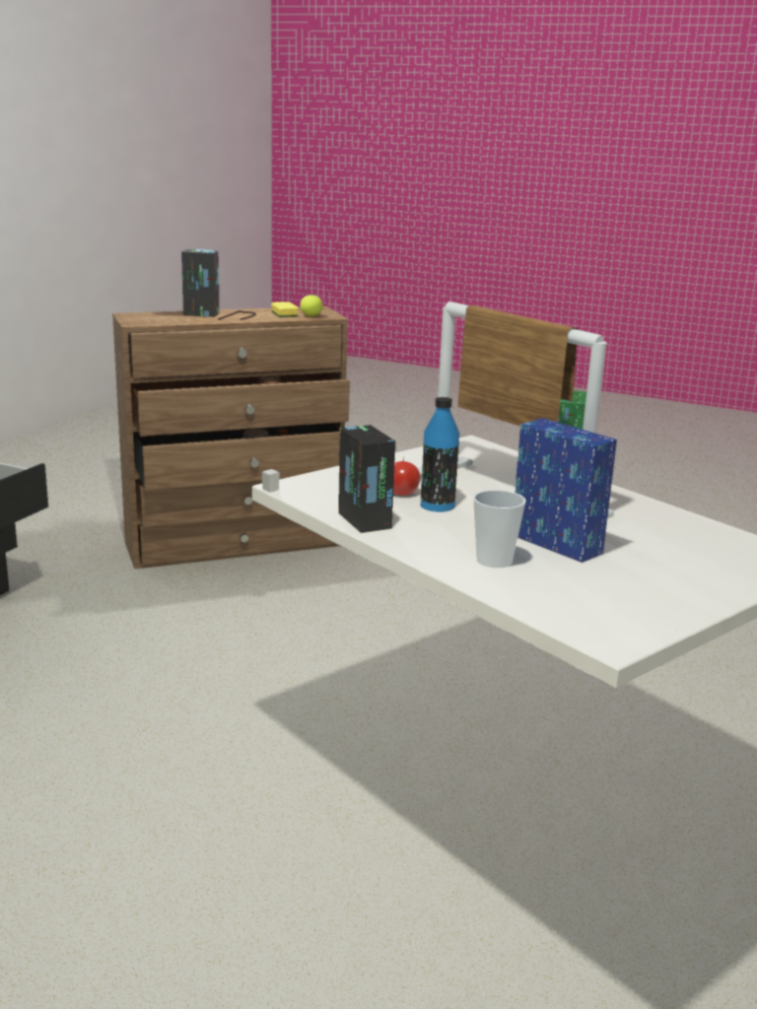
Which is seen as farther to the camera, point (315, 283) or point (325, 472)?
point (315, 283)

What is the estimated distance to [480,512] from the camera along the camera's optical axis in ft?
5.481

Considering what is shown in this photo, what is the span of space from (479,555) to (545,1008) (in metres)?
0.723

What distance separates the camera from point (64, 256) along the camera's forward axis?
438.5 cm

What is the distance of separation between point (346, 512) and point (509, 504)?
303 millimetres

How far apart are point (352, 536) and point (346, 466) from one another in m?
0.125

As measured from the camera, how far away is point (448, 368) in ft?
6.747

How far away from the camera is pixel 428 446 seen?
6.200 ft

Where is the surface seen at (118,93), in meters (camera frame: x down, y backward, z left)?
(-1.751, -4.509, 1.105)

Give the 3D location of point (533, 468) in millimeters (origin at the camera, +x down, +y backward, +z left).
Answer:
(-60, -1759, -258)

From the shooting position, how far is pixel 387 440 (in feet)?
5.841

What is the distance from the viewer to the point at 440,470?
74.57 inches

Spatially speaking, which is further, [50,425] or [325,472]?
[50,425]

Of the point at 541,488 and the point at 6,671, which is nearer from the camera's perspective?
the point at 541,488

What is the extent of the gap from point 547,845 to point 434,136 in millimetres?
4115

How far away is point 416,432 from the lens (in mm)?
4575

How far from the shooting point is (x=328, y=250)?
226.24 inches
